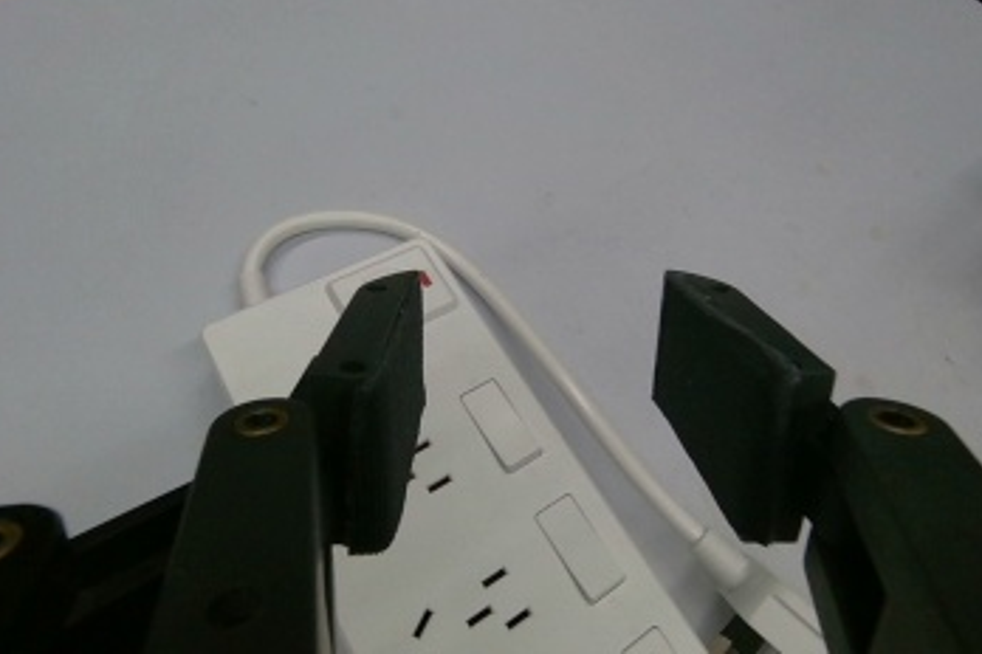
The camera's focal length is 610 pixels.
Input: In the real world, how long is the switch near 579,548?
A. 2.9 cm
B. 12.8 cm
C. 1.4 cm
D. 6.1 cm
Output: A
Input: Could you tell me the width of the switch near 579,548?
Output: 1.3 cm
